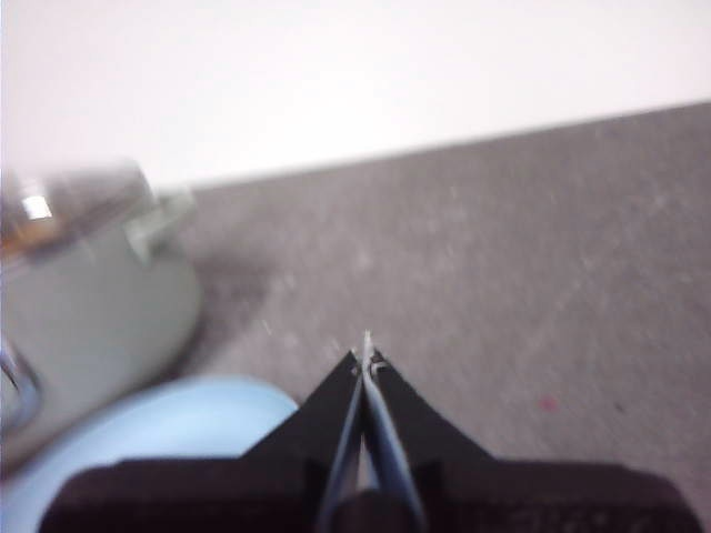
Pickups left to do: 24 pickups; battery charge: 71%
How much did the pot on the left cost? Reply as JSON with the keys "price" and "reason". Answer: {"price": null, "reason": "The photo doesn't show what the pot cost, so I can't tell."}
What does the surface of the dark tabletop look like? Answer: It is a greyish brown with a mottled, speckled look.
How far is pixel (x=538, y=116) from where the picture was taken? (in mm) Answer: 701 mm
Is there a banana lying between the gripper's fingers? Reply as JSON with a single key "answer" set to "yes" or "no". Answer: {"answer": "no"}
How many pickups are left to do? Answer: 24 pickups
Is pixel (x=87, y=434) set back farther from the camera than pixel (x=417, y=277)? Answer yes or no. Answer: no
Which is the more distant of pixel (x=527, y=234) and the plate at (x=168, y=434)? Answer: pixel (x=527, y=234)
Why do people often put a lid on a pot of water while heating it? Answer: A lid keeps heat and steam in, so the water boils sooner.
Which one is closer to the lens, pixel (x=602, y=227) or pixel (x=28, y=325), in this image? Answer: pixel (x=28, y=325)
